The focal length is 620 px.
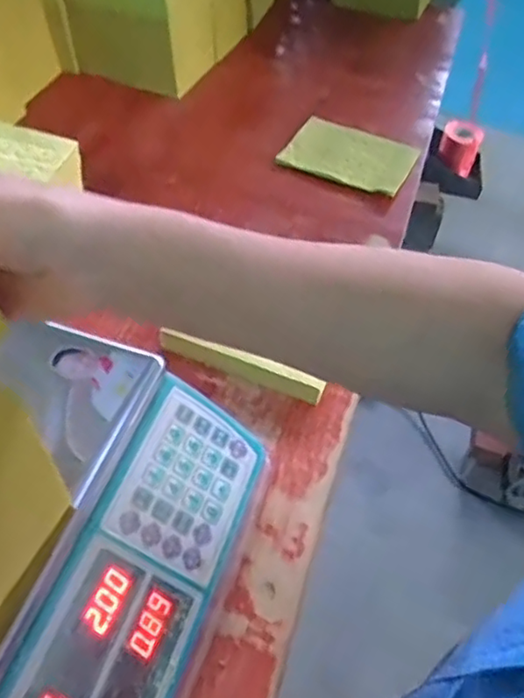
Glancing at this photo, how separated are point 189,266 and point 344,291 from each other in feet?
0.257

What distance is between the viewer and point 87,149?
30.56 inches

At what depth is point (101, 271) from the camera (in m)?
0.292

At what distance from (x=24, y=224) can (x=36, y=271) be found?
0.024 metres

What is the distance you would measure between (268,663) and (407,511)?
34.83 inches

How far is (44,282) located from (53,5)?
67.4 cm

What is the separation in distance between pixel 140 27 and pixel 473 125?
126.9 cm

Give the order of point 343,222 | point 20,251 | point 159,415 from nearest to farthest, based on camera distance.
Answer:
point 20,251 → point 159,415 → point 343,222

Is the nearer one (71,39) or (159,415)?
(159,415)

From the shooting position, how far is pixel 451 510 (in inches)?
48.94

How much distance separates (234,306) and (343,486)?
105.6cm

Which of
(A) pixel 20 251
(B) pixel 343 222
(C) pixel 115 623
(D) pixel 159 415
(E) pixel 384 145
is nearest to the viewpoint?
(A) pixel 20 251

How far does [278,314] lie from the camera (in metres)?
0.313

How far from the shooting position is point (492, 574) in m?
1.232

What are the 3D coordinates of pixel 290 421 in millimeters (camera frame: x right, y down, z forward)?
(25, 64, 555)

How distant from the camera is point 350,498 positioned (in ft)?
4.263

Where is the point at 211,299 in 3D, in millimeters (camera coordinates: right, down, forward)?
(-25, -25, 305)

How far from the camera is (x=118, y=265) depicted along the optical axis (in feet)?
0.954

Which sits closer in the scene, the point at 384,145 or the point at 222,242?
the point at 222,242

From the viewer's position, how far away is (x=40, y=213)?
0.275 m

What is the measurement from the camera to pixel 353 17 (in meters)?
0.981

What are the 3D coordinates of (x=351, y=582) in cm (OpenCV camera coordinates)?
(18.3, 47.5, 129.3)

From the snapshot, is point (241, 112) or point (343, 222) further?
point (241, 112)
